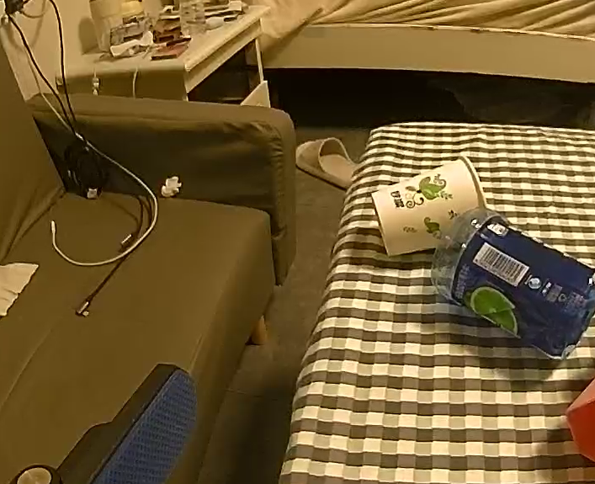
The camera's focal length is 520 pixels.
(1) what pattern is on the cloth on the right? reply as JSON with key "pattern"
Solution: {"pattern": "checkered"}
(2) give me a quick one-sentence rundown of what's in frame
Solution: A cluttered room with a sofa that has cables lying on it, next to a cloth-covered surface holding a paper cup and a plastic bottle on their sides.
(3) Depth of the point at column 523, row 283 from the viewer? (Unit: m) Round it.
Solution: 0.30 meters.
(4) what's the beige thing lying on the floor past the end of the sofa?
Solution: It's a slipper.
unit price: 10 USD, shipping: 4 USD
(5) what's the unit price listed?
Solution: The unit price is 10 USD.
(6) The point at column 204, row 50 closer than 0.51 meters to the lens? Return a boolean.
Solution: False
